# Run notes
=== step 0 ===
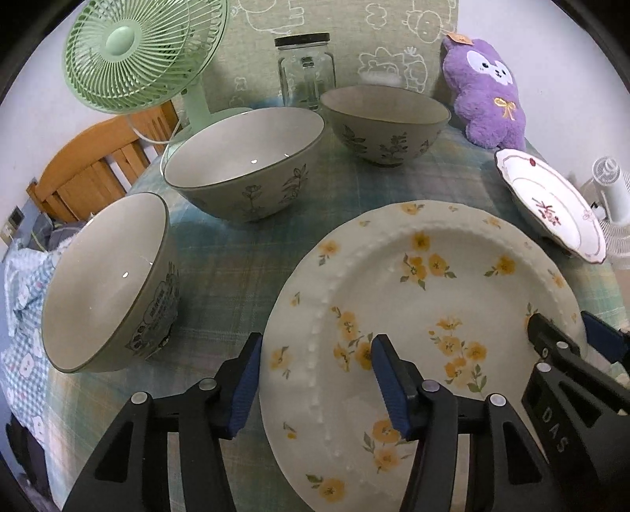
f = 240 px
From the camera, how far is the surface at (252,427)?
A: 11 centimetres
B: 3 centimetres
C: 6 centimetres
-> A
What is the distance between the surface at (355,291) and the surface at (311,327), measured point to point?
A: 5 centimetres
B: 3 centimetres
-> B
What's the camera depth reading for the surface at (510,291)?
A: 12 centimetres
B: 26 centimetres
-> A
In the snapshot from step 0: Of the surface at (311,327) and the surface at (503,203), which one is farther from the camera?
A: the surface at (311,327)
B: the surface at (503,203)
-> B
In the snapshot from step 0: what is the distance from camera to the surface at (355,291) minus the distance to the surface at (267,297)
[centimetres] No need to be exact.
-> -3 centimetres.
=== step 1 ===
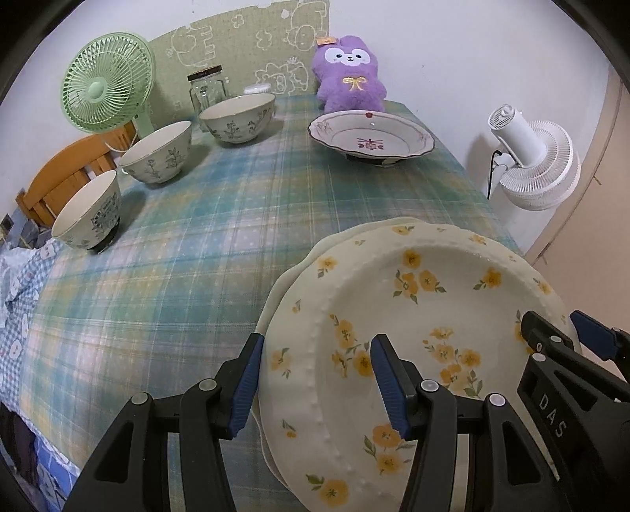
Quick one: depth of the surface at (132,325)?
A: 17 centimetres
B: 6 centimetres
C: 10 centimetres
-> A
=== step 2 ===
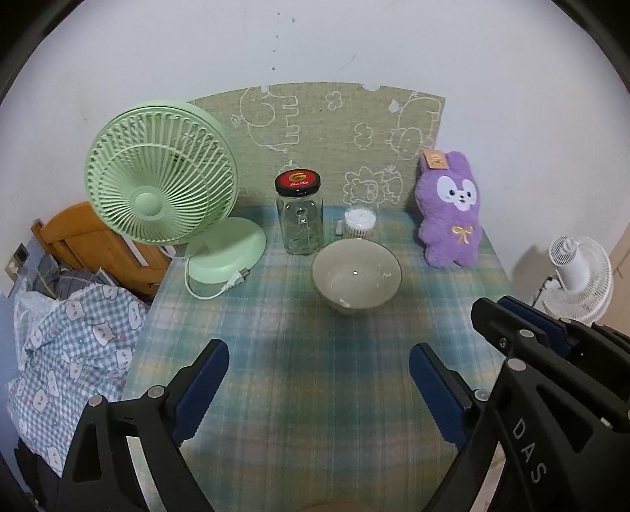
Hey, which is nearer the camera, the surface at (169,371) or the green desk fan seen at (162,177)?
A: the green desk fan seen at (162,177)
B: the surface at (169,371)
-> A
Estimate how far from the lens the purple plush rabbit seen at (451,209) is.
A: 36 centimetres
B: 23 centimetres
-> A
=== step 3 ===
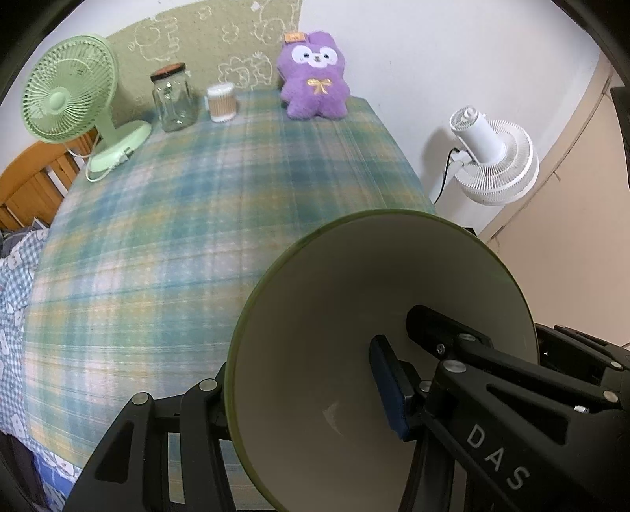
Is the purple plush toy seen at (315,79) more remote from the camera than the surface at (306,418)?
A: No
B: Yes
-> B
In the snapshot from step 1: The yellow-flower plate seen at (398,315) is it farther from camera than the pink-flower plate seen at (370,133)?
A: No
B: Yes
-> A
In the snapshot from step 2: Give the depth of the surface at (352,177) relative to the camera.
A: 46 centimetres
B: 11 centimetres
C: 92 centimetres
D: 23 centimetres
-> A
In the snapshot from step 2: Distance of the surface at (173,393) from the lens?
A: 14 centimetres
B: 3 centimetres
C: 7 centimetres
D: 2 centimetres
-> C
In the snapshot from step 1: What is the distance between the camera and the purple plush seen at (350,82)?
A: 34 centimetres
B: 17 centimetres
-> A
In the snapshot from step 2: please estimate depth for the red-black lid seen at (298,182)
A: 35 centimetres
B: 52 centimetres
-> A
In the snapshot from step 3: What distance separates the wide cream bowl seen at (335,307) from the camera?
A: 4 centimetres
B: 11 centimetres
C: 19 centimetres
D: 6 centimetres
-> B
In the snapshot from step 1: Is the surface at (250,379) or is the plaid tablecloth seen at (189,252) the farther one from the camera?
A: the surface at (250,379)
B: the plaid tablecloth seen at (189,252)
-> B
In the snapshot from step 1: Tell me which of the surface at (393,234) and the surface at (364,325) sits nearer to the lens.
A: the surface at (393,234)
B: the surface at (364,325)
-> B
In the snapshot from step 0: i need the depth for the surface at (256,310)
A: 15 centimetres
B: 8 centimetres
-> A
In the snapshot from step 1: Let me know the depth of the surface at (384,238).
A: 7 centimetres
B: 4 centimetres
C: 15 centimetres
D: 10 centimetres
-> C
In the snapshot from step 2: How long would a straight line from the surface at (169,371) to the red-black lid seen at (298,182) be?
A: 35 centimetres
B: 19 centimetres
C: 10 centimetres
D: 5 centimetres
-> A
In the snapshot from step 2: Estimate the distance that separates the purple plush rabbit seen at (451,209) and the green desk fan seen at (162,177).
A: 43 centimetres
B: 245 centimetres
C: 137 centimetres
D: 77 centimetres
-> A
